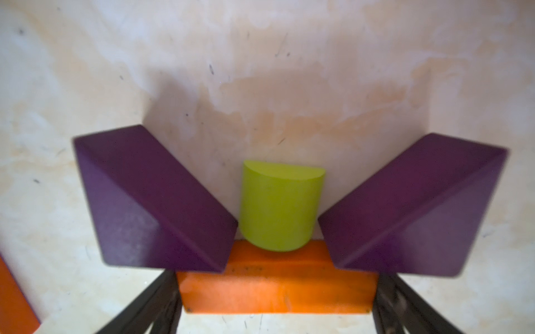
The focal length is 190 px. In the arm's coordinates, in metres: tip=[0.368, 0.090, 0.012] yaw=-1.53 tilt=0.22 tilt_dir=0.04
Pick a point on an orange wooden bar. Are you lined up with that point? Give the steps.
Orange wooden bar: at (275, 289)
Going straight down, the gripper lands at: (268, 272)
Error right in the picture ≈ 0.003 m
Error up in the picture ≈ 0.003 m
Picture right, in the arm's axes = (cos(yaw), sin(yaw)) = (cos(-1.53), sin(-1.53)) = (0.041, -0.999)
Picture up, in the arm's axes = (-sin(yaw), cos(yaw)) = (0.999, 0.041)
Move = error right × picture right + error up × picture up = 0.003 × (0.041, -0.999) + 0.003 × (0.999, 0.041) = (0.003, -0.003) m
Target = tip + move = (0.368, 0.090) + (0.003, -0.003) = (0.371, 0.087) m
Length of the move = √(0.003² + (-0.003)²) = 0.004 m
Lined up (within 0.02 m)? 0.004 < 0.02, so yes
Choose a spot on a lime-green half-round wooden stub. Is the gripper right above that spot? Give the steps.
Lime-green half-round wooden stub: at (277, 204)
Going straight down, the gripper lands at: (268, 272)
Error right in the picture ≈ 0.003 m
Error up in the picture ≈ 0.042 m
Picture right, in the arm's axes = (cos(yaw), sin(yaw)) = (cos(-1.53), sin(-1.53)) = (0.041, -0.999)
Picture up, in the arm's axes = (-sin(yaw), cos(yaw)) = (0.999, 0.041)
Move = error right × picture right + error up × picture up = 0.003 × (0.041, -0.999) + 0.042 × (0.999, 0.041) = (0.042, -0.001) m
Target = tip + move = (0.368, 0.090) + (0.042, -0.001) = (0.410, 0.089) m
Length of the move = √(0.042² + (-0.001)²) = 0.042 m
Lined up (within 0.02 m)? 0.042 ≥ 0.02, so no
